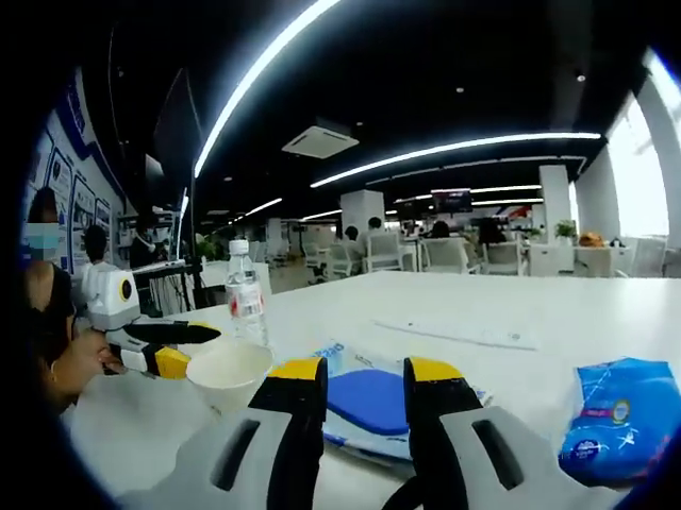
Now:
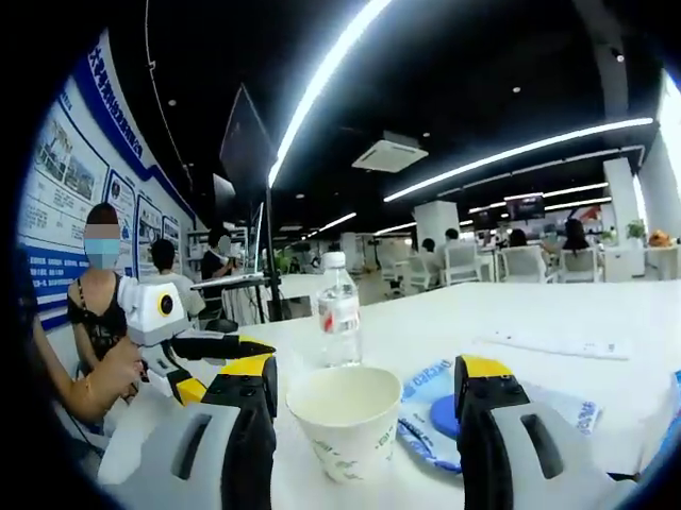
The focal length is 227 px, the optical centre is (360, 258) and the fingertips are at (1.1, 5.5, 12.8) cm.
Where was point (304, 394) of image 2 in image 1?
[201, 367]
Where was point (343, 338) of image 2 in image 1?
[247, 322]
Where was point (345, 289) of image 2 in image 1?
[247, 275]
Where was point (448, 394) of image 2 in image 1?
[337, 375]
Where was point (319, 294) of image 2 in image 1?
[225, 280]
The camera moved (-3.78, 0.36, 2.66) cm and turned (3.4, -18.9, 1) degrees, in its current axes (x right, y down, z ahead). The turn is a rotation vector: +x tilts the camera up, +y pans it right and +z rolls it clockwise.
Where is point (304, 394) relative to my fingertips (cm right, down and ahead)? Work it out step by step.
Match in image 1: (201, 367)
Lens distortion: too large to triangulate
Depth by eye ≈ 14.0 cm
Right of the camera ≈ -4.0 cm
Down from the camera ≈ 9.9 cm
Offset = (right, down, depth) − fingertips = (-4.0, 9.9, 14.0) − (1.1, 5.5, 12.8) = (-5.1, 4.4, 1.2) cm
Between the fingers? no
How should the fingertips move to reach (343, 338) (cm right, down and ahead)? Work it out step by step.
Match in image 1: (247, 322)
Lens distortion: too large to triangulate
Depth by eye ≈ 31.9 cm
Right of the camera ≈ -2.5 cm
Down from the camera ≈ 11.7 cm
Offset = (right, down, depth) − fingertips = (-2.5, 11.7, 31.9) − (1.1, 5.5, 12.8) = (-3.6, 6.2, 19.1) cm
Between the fingers? no
